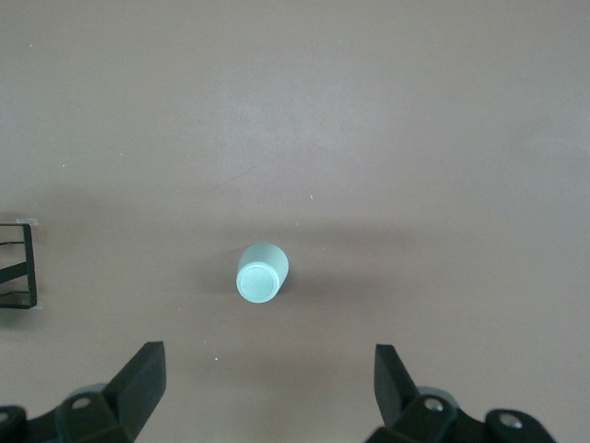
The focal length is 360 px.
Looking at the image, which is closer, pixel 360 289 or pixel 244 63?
pixel 244 63

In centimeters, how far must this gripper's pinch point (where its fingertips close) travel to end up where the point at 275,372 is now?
45.1

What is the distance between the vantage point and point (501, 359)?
1.876ft

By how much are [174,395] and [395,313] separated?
38.4cm

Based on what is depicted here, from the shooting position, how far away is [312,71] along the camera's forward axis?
19.90 inches

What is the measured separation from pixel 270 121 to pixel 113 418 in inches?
18.00

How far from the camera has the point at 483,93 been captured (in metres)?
0.51

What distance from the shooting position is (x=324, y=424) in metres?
0.59

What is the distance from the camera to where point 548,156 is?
52.4 cm

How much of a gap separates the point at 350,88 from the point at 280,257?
0.866 ft

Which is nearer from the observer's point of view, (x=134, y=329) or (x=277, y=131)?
(x=277, y=131)

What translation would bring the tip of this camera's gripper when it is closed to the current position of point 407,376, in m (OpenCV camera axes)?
(0.048, -0.007, -0.042)

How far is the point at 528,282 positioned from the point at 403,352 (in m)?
0.22

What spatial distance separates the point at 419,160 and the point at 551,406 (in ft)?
1.53

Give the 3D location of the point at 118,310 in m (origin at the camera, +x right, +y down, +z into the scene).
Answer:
(-0.282, 0.138, 0.559)

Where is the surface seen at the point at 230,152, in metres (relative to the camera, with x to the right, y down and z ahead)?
(-0.097, -0.103, 0.523)

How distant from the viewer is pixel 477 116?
515 millimetres

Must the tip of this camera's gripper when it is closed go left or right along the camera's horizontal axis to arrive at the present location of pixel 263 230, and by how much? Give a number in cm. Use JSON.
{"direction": "left", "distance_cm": 4.1}

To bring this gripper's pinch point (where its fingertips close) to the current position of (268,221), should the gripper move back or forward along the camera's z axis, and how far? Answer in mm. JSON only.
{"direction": "forward", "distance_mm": 374}

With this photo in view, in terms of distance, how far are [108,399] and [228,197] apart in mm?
431

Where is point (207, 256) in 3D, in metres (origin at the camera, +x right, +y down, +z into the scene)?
(-0.137, 0.051, 0.546)

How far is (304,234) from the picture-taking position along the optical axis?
0.54 metres

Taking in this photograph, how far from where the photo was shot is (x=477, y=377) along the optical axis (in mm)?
576

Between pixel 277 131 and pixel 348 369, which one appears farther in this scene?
pixel 348 369

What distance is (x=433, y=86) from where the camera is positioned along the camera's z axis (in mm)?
508
